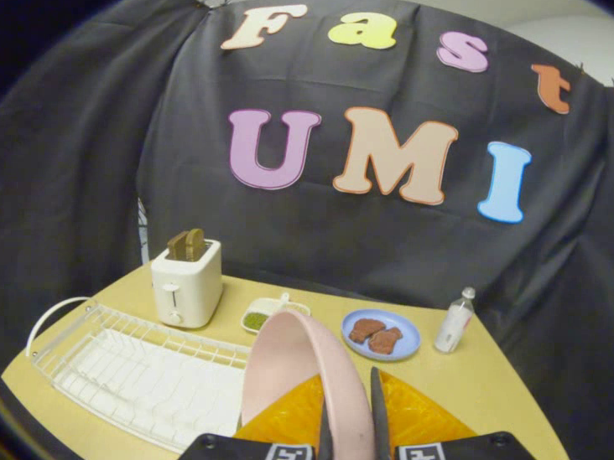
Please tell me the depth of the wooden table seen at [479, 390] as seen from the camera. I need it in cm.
41.0 cm
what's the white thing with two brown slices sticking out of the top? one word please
toaster
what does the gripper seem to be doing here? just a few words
holding a pink dish near a rack
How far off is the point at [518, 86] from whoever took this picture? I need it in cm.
62.9 cm
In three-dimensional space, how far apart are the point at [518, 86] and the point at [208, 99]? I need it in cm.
110.4 cm
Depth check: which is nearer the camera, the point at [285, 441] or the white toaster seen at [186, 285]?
the point at [285, 441]
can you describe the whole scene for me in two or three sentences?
a gripper with orange fingers is holding something pink and rounded over a yellowish table. on the table are a white wire rack, a toaster with bread in it, a small dish of something green, a blue plate with two brown pieces of food, and a bottle. behind it all hangs a dark cloth with colourful letters spelling "fast umi".
